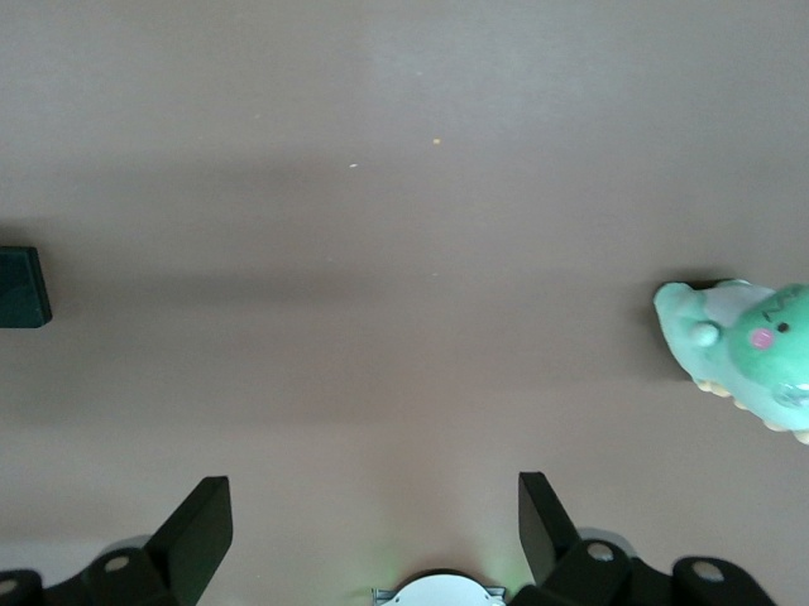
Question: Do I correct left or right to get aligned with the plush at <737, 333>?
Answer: Right, no doubt.

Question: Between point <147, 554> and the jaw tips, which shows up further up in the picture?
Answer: The jaw tips are further up in the picture.

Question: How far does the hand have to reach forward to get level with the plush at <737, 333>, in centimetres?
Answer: Close to 25.6cm.

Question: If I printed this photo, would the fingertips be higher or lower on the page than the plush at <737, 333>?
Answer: The fingertips are lower in the photo.

